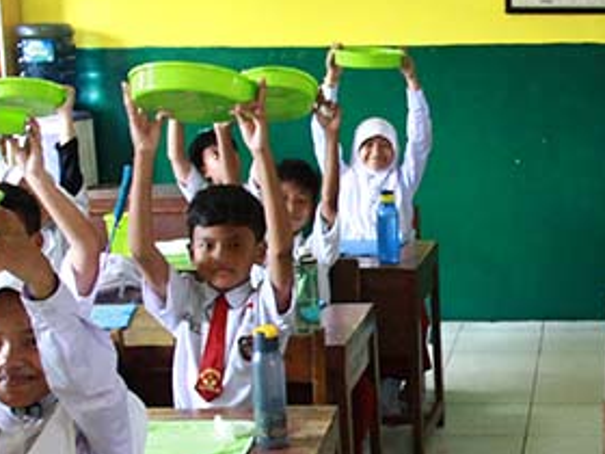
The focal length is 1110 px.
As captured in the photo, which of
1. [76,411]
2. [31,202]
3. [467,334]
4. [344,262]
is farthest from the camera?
[467,334]

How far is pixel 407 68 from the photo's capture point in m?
4.44

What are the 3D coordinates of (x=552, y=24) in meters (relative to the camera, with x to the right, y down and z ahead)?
(1.20, -0.97, 5.30)

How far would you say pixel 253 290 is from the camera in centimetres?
276

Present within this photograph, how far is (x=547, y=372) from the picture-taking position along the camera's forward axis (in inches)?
189

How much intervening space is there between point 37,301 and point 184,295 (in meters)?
1.00

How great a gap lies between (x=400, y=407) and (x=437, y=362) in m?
0.23

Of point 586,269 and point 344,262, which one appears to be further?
point 586,269

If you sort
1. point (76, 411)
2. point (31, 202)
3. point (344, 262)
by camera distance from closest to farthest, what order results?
1. point (76, 411)
2. point (31, 202)
3. point (344, 262)

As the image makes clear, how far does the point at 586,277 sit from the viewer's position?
217 inches

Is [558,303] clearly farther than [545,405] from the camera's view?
Yes

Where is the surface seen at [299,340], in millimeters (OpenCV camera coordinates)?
(-7, 290, 2826)

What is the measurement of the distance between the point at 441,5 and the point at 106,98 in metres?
1.77

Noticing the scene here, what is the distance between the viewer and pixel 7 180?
128 inches

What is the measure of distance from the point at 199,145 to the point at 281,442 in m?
2.11

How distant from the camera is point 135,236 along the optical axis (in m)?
2.55

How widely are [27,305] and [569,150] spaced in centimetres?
411

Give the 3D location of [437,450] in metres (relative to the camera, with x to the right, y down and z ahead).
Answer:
(0.49, 0.81, 3.97)

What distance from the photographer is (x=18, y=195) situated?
2.70 metres

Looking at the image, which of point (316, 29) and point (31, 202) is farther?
point (316, 29)

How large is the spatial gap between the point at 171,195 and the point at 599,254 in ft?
7.18

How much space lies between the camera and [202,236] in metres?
2.69

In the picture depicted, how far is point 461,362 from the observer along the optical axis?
503 cm
